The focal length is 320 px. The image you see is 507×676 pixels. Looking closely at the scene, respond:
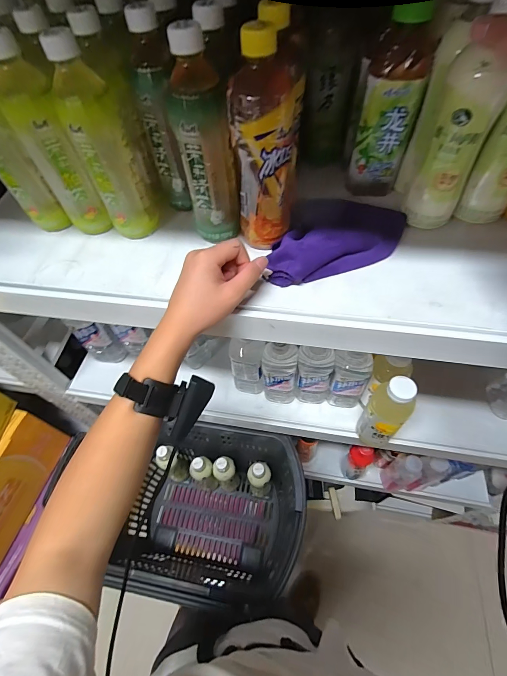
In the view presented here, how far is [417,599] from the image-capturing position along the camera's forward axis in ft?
3.926

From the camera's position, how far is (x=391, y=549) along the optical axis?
1267 millimetres

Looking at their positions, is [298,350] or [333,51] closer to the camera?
[333,51]

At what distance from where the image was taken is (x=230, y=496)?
3.401ft

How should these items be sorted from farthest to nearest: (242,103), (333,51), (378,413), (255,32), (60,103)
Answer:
(378,413) → (333,51) → (60,103) → (242,103) → (255,32)

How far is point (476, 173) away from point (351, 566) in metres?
1.425

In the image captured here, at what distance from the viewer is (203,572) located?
36.56 inches

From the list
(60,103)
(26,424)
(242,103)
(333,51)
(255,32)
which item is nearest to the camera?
(255,32)

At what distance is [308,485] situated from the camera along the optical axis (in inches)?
49.02

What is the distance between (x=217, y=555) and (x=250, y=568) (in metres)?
0.102

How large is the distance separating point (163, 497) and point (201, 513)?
0.130 meters

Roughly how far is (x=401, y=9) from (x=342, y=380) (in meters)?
0.487

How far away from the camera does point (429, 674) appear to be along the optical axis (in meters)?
1.105

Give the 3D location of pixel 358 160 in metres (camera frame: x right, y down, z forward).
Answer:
(0.144, -0.243, 0.443)

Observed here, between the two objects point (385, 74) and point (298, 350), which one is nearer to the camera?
point (385, 74)

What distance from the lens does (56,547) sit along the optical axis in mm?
278

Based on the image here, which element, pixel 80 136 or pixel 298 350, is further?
pixel 298 350

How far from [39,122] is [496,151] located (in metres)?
0.507

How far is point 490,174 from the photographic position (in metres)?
0.383

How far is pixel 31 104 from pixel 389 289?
0.446 m

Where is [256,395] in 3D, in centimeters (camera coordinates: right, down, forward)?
(0.7, 12.4, 70.7)

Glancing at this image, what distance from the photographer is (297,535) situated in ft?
2.207

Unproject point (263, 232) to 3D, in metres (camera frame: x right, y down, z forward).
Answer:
(0.013, -0.134, 0.411)
